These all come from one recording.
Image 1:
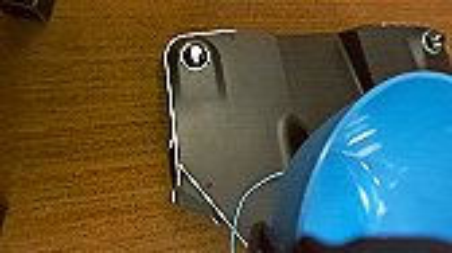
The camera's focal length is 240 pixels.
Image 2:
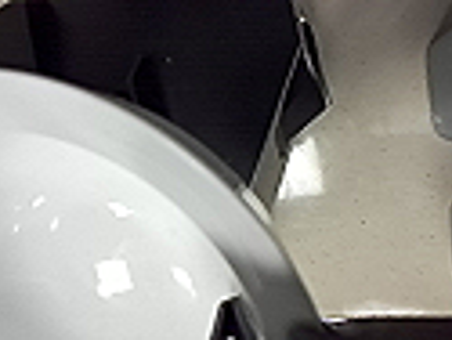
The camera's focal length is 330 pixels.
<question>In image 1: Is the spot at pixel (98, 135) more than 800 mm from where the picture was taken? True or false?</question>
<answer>false</answer>
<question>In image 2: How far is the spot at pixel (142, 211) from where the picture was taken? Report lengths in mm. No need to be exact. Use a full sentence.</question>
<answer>The photo places the spot at pixel (142, 211) at a depth of 147 mm.</answer>
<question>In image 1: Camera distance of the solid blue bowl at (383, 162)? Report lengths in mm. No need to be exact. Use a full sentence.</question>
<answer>The solid blue bowl at (383, 162) lies at roughly 175 mm from the camera.</answer>
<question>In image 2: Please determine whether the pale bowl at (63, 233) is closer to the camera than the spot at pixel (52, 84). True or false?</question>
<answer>false</answer>
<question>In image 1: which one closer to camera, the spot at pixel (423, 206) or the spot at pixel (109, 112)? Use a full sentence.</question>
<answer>Comparing how far the spot at pixel (423, 206) and the spot at pixel (109, 112) are from the camera, the nearer is the spot at pixel (423, 206).</answer>
